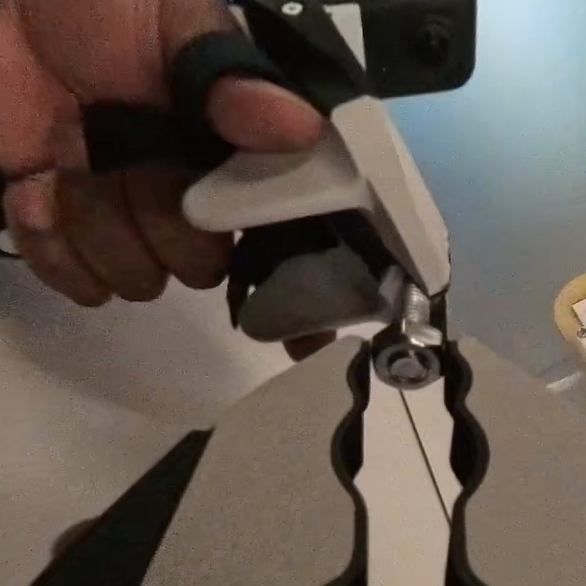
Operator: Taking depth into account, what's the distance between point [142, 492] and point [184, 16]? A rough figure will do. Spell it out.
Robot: fourteen centimetres
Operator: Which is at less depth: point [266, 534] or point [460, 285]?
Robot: point [266, 534]
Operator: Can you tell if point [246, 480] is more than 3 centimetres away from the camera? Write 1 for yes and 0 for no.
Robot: 1
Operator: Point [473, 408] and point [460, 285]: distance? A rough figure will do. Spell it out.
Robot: sixty-five centimetres
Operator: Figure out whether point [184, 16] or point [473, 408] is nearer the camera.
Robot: point [473, 408]
